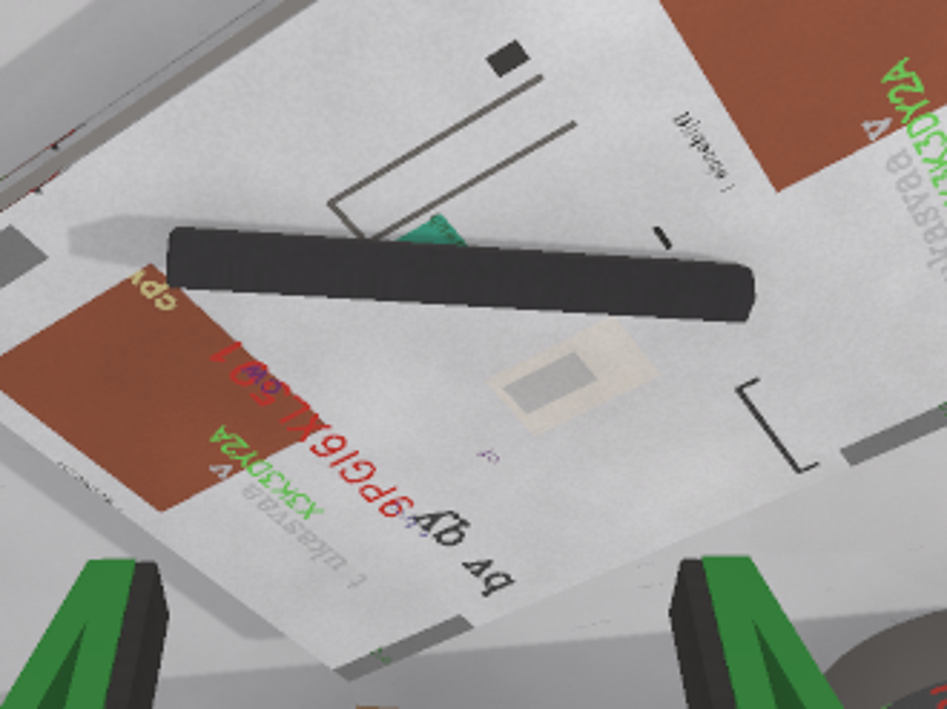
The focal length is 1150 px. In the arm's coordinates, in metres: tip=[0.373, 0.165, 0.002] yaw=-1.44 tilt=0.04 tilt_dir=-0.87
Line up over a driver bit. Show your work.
Driver bit: at (457, 274)
Going straight down, the gripper lands at: (400, 219)
Gap right in the picture ≈ 0.009 m
Gap up in the picture ≈ -0.004 m
Picture right, in the arm's axes = (cos(yaw), sin(yaw)) = (cos(-1.44), sin(-1.44)) = (0.130, -0.991)
Picture up, in the arm's axes = (-sin(yaw), cos(yaw)) = (0.991, 0.130)
Move = gap right × picture right + gap up × picture up = 0.009 × (0.130, -0.991) + (-0.004) × (0.991, 0.130) = (-0.003, -0.009) m
New position = tip + move = (0.373, 0.165) + (-0.003, -0.009) = (0.370, 0.156) m
Distance to move = √((-0.003)² + (-0.009)²) = 0.009 m
Lined up before the move (within 0.02 m)? 0.009 < 0.02, so yes
